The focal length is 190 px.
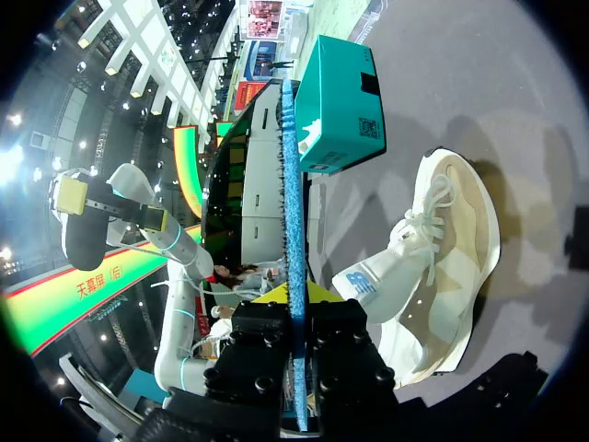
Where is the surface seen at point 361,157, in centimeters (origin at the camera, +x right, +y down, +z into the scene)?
(15.1, -13.1, 44.3)

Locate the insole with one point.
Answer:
(292, 212)

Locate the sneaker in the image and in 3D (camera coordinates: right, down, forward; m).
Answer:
[441, 267], at (0.129, 0.050, 0.136)

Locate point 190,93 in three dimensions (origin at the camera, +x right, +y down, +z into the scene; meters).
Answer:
(-4.238, -4.668, 5.791)

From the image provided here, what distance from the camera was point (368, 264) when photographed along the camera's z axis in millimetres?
159

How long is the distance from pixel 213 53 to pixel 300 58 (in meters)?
4.612

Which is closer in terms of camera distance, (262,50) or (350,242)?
(350,242)

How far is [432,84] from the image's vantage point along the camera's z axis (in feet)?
0.651

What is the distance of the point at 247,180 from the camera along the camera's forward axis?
2.529 metres

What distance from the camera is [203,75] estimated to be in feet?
19.428

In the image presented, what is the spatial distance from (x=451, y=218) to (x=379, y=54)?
1.367ft

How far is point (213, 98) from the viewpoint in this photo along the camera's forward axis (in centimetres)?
619.7

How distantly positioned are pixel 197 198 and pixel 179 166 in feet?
4.455

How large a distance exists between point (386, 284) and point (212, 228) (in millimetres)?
2714

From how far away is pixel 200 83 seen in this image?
5.936 meters

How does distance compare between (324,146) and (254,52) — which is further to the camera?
(254,52)

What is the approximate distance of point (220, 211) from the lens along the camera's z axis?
8.321ft

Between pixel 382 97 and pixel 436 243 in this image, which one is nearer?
pixel 436 243

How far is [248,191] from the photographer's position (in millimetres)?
2535
